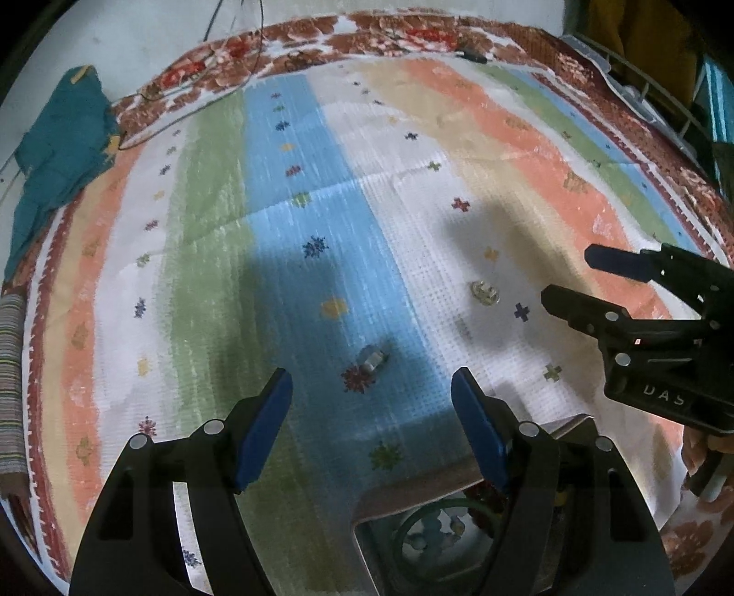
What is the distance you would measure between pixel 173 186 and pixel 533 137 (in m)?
0.513

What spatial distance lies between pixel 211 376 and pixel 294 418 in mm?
74

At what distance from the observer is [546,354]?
0.191 meters

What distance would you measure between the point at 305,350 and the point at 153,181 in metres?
0.354

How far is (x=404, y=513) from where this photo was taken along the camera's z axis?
0.143m

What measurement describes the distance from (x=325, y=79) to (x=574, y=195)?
45.7cm

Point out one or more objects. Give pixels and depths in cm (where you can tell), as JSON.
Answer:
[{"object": "green bangle", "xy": [410, 522]}, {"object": "open box", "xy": [413, 500], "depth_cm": 10.7}]

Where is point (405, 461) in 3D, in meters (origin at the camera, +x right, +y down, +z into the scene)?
(0.022, 0.106, 0.166)

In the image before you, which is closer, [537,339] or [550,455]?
[550,455]

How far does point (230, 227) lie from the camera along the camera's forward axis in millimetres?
249

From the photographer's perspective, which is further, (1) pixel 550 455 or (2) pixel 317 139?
(2) pixel 317 139

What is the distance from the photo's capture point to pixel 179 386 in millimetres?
181

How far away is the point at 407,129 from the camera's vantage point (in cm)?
30.8

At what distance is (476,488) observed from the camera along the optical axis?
0.486 ft

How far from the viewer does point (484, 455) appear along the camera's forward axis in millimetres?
78

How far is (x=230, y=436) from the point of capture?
2.87 inches

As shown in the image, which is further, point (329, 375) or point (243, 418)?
point (329, 375)

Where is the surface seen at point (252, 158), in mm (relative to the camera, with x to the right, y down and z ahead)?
(-148, -179, 294)
